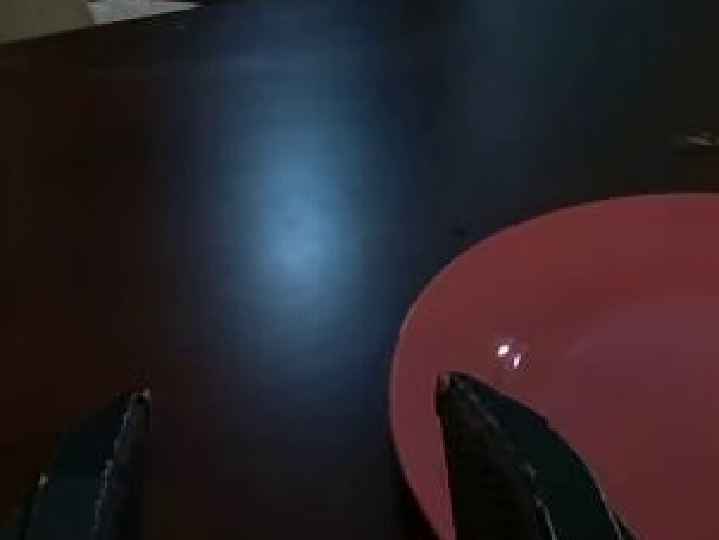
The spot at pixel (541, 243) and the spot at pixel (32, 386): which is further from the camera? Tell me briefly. the spot at pixel (541, 243)
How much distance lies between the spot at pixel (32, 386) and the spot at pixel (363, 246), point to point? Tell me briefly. About 126 mm apart.
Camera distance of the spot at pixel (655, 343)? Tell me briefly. 309 mm or so.
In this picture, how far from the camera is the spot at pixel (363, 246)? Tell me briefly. Maybe 349 mm.
